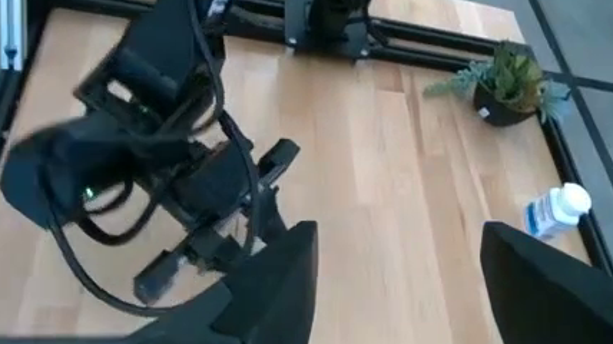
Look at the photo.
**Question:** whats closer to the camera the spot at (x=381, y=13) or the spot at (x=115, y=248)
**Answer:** spot at (x=115, y=248)

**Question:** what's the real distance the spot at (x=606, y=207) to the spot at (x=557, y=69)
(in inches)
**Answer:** 31.9

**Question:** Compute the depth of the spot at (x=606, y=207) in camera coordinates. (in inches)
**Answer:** 74.2

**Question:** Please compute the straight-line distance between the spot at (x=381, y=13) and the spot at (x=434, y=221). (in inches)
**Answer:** 14.9

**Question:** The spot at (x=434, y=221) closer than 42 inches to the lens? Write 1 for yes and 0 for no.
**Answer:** 1

